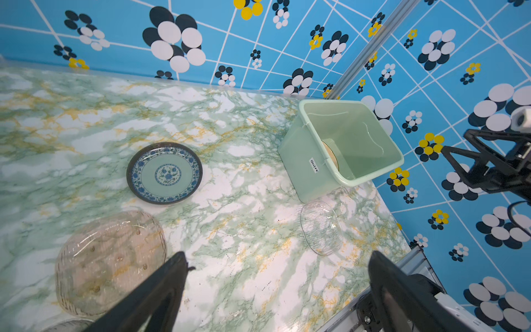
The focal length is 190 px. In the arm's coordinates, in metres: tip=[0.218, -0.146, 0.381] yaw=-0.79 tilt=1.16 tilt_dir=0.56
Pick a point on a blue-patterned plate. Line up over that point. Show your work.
Blue-patterned plate: at (164, 170)
Spot straight below the gripper: (188, 294)
Gap right in the image ≈ -0.113 m
Gap up in the image ≈ 0.228 m
Image right, in the arm's axes = (cos(yaw), sin(yaw)) = (cos(-0.79), sin(-0.79)) = (0.704, -0.710)
Image up, in the arm's axes = (-sin(yaw), cos(yaw)) = (0.710, 0.704)
Move = gap right × image right + gap up × image up = -0.113 × (0.704, -0.710) + 0.228 × (0.710, 0.704) = (0.082, 0.241) m
Target = tip + move = (0.218, -0.146) + (0.082, 0.241) = (0.300, 0.095) m
Distance to move = √(0.082² + 0.241²) = 0.255 m
Lined up to begin with (within 0.02 m)? 0.255 ≥ 0.02, so no
